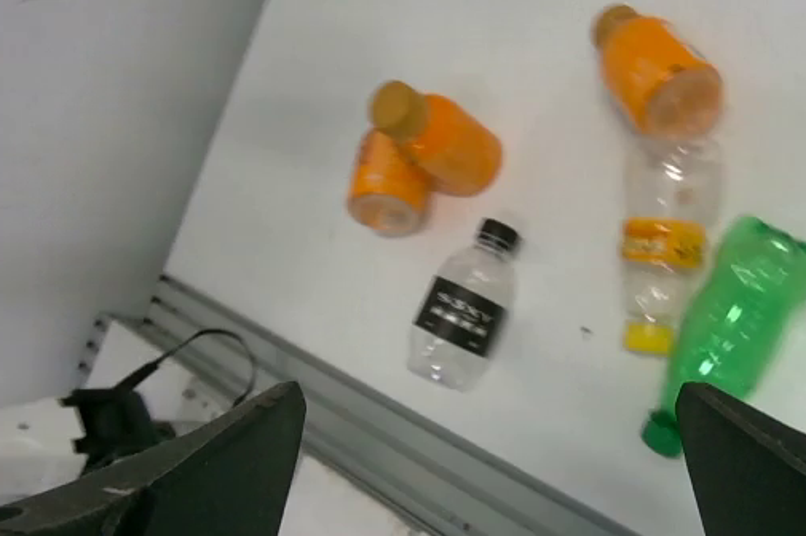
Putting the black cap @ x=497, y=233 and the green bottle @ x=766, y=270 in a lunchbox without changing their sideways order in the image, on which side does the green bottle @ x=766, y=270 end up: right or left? Right.
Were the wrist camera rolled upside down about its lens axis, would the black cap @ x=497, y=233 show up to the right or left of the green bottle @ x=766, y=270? Right.
